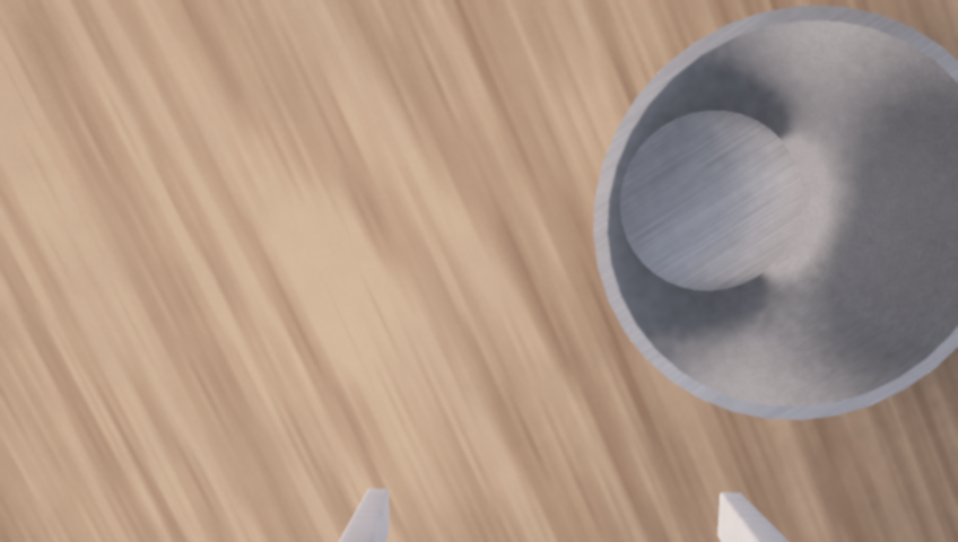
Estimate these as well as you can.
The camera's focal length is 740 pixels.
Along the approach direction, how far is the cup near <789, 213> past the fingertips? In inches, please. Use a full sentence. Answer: The along-axis distance from the fingertips to the cup near <789, 213> works out to 3.3 in.
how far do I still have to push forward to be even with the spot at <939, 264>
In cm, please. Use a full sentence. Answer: The remaining forward travel before the fingers are even with the spot at <939, 264> is 2.5 cm.
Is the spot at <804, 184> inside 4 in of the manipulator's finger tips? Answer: no
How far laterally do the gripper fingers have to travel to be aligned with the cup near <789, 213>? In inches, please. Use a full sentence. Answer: The left-right offset of the cup near <789, 213> with respect to the end effector is 3.2 in right.
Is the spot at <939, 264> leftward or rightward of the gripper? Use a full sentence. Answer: For alignment with the spot at <939, 264>, the direction of travel is right.
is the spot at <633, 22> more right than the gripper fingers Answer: yes
